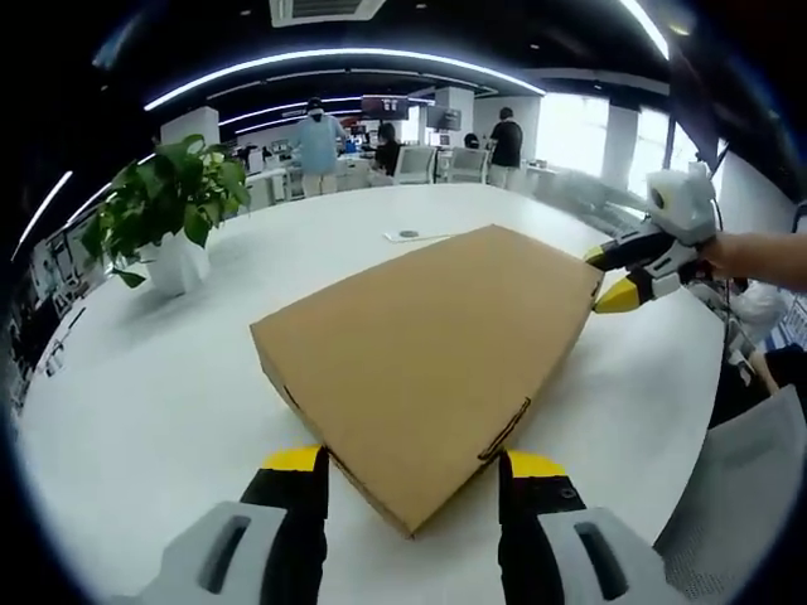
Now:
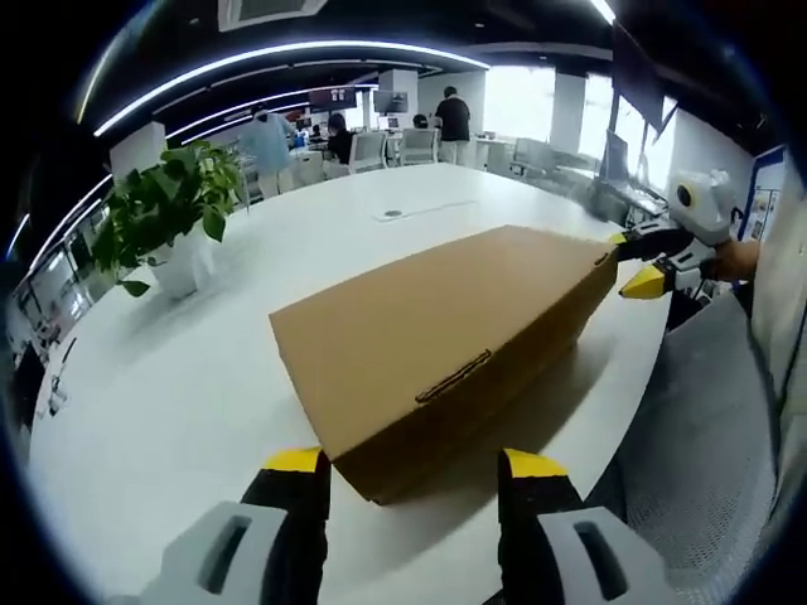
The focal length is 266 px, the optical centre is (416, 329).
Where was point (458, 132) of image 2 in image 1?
[511, 158]
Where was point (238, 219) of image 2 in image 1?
[255, 220]
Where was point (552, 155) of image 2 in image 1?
[602, 190]
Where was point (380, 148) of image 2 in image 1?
[427, 163]
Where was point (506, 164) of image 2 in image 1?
[555, 195]
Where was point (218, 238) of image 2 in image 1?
[200, 243]
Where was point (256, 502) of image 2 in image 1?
on the gripper
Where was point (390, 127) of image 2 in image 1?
[441, 144]
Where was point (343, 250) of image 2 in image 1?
[335, 273]
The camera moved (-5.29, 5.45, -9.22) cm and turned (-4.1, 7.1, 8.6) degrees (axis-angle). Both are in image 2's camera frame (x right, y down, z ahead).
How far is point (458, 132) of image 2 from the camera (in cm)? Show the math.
Same point in image 1: (511, 158)
Lens distortion: too large to triangulate
Depth ≈ 272.5 cm
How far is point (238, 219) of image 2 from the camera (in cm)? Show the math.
Same point in image 1: (255, 220)
Lens distortion: too large to triangulate
Depth ≈ 67.8 cm
